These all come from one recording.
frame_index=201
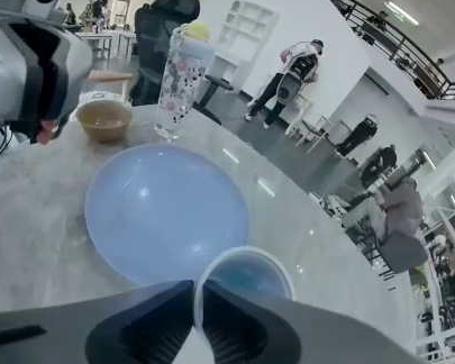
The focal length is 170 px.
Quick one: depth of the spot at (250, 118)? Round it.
around 290 centimetres
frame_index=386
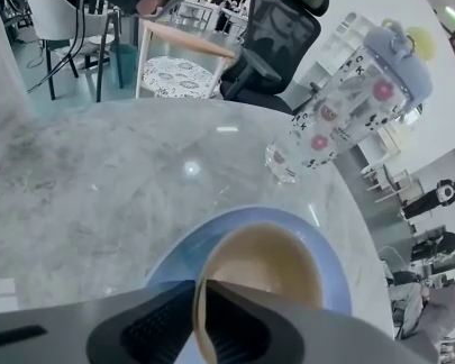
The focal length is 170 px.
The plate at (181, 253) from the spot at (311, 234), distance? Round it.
around 15 centimetres
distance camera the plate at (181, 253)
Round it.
around 12 centimetres
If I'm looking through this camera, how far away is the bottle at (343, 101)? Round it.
around 15 centimetres
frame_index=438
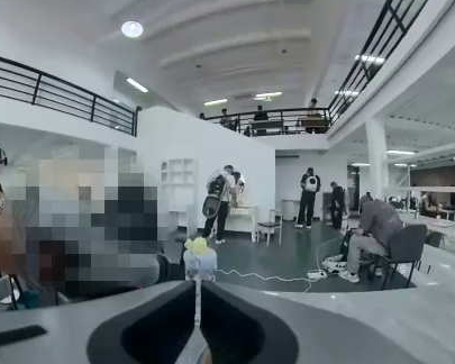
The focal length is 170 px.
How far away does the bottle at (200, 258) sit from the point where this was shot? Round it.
around 37 centimetres
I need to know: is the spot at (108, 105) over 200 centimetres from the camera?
yep
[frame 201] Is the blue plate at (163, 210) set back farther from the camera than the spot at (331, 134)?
nope
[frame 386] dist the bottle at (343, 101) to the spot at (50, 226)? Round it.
around 30 centimetres
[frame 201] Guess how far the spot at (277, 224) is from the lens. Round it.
around 36 centimetres
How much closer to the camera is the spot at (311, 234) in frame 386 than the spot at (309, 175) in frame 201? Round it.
236 centimetres
